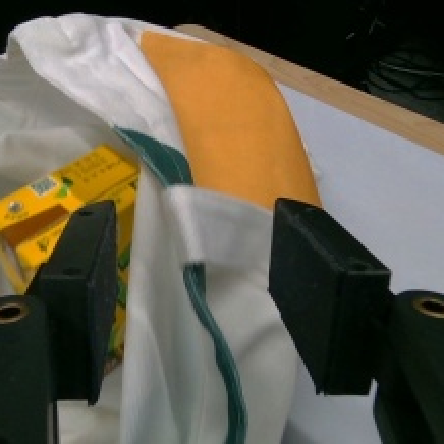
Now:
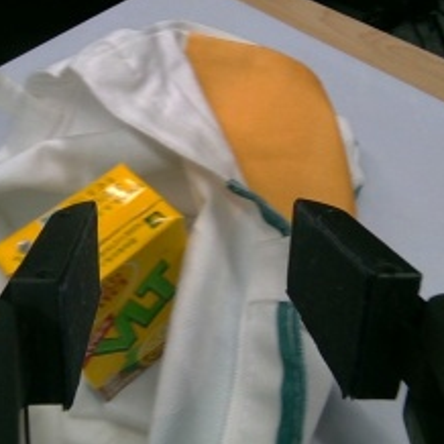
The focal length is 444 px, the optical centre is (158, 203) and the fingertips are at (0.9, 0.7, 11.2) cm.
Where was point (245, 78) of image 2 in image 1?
[197, 71]
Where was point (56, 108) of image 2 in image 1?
[19, 111]
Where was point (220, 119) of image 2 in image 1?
[175, 104]
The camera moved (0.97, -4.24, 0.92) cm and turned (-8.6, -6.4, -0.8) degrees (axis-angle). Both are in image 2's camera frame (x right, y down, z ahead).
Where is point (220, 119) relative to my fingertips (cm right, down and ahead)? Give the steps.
In image 1: (175, 104)
Lens distortion: small
Without the rotation = (175, 104) rotated by (8.6, 6.4, 0.8) degrees = (229, 30)
Parallax in y = 30 − 119 = -89 px
Pixels from centre = 30 − 203 = -173 px
Depth = (focal length × move down − pixels from centre × move ahead) ÷ parallax = (444 × (-4.24) − (-173) × 0.92) ÷ (-89) = (-1882.56 − (-159.16)) ÷ (-89) = -1723.4 ÷ (-89) = 19.4 cm
Right of the camera = (x − centre x) × depth ÷ focal length = (220 − 158) × 19.4 ÷ 444 = 2.7 cm
Down from the camera = (y − centre y) × depth ÷ focal length = (119 − 203) × 19.4 ÷ 444 = -3.7 cm
Offset = (right, down, depth) − fingertips = (2.7, -3.7, 19.4) − (0.9, 0.7, 11.2) = (1.8, -4.4, 8.2) cm
Between the fingers? no
